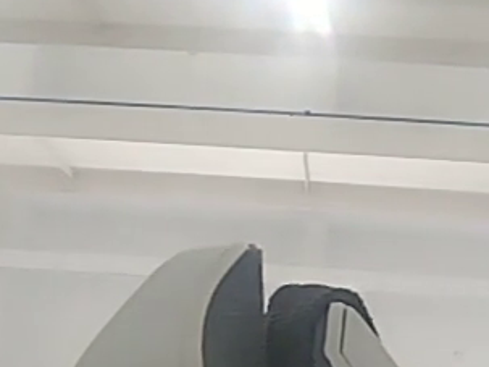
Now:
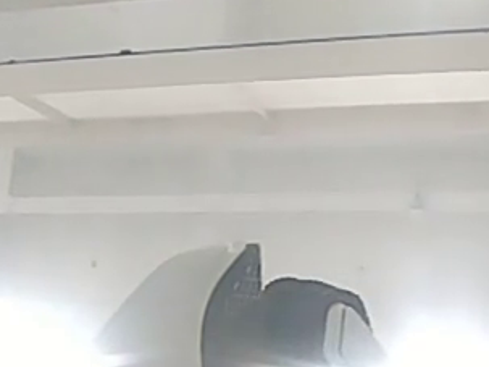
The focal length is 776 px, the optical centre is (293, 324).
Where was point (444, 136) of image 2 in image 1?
[246, 210]
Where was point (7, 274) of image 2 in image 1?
out of view
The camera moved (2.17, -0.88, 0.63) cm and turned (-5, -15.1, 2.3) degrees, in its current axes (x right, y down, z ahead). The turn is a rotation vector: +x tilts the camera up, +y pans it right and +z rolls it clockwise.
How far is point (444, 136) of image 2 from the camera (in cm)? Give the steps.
Match in image 1: (246, 210)
Lens distortion: small
Corrected for the turn = (246, 210) rotated by (5, 15.1, -2.3) degrees = (448, 134)
Parallax in x = 448 - 444 = 4 px, too small to triangulate
Depth by eye ≈ 538.9 cm
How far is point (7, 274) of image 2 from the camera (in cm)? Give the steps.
Match in image 1: out of view, so can't triangulate
Depth by eye ≈ 669.2 cm
